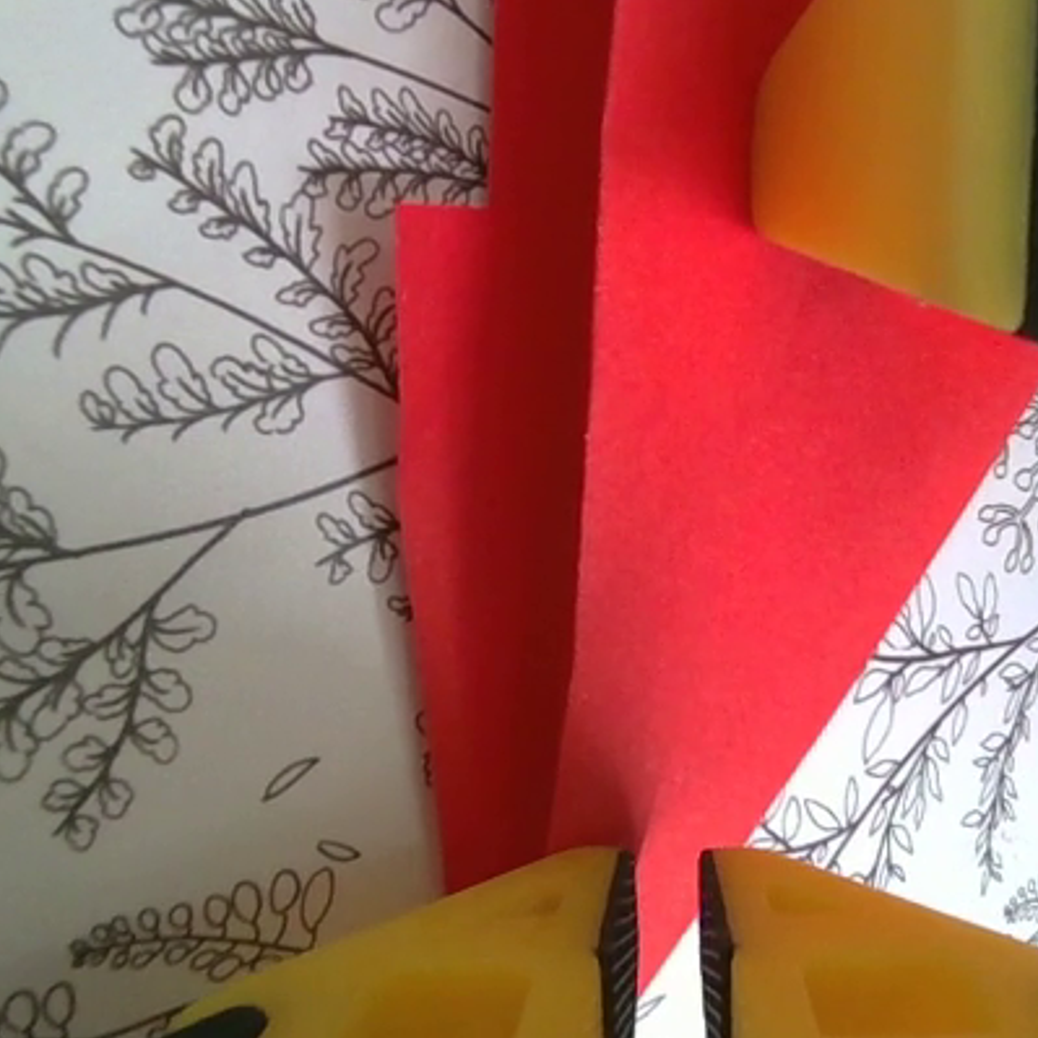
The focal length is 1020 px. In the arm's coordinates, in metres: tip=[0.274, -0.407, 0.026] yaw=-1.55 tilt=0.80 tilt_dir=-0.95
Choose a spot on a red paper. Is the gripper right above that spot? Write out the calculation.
Red paper: at (498, 290)
Going straight down, the gripper lands at: (609, 863)
Error right in the picture ≈ -0.014 m
Error up in the picture ≈ 0.055 m
Picture right, in the arm's axes = (cos(yaw), sin(yaw)) = (cos(-1.55), sin(-1.55)) = (0.021, -1.000)
Picture up, in the arm's axes = (-sin(yaw), cos(yaw)) = (1.000, 0.021)
Move = error right × picture right + error up × picture up = -0.014 × (0.021, -1.000) + 0.055 × (1.000, 0.021) = (0.055, 0.015) m
Goal = tip + move = (0.274, -0.407) + (0.055, 0.015) = (0.329, -0.392) m
Distance to move = √(0.055² + 0.015²) = 0.057 m
Lined up (within 0.02 m)? 0.057 ≥ 0.02, so no
